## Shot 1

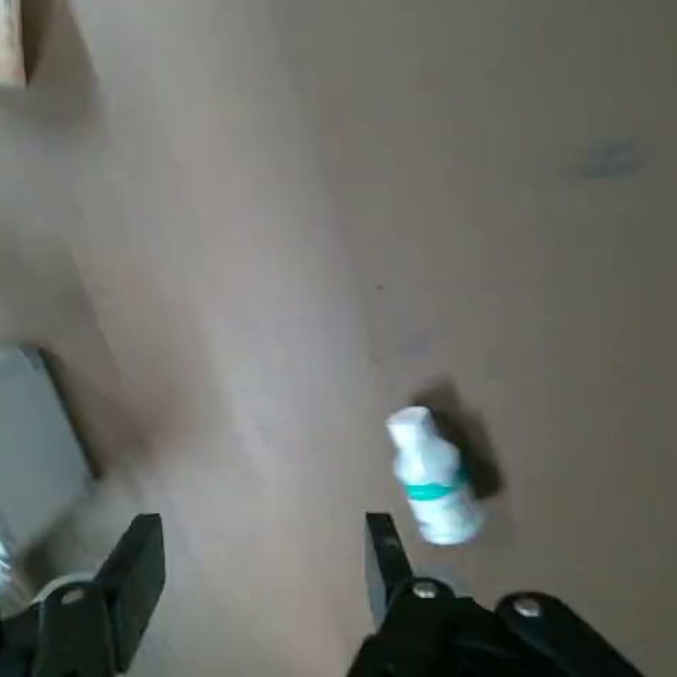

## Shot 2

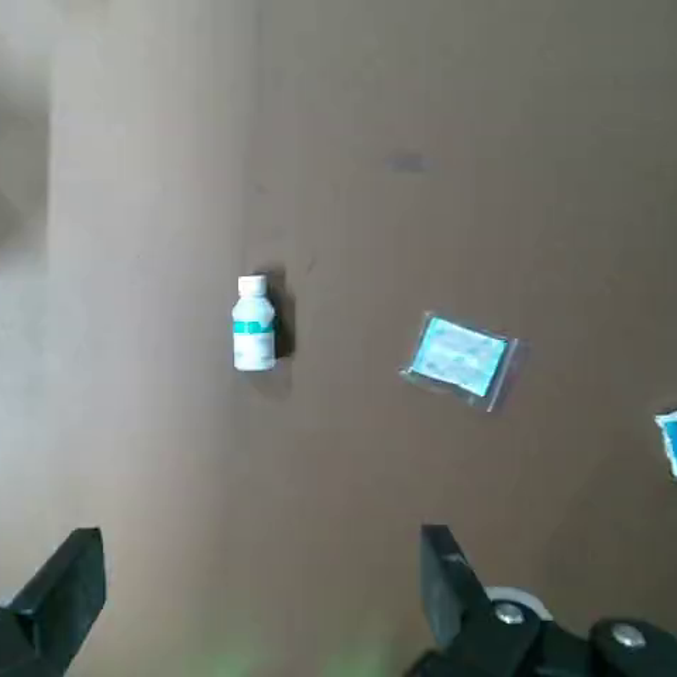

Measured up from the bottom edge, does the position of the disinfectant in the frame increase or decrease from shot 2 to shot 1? decrease
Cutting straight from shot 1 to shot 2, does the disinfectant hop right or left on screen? left
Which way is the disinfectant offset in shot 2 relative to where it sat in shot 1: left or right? left
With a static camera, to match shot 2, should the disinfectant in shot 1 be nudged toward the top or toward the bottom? toward the top
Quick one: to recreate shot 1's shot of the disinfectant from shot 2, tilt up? yes
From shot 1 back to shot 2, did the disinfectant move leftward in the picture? yes
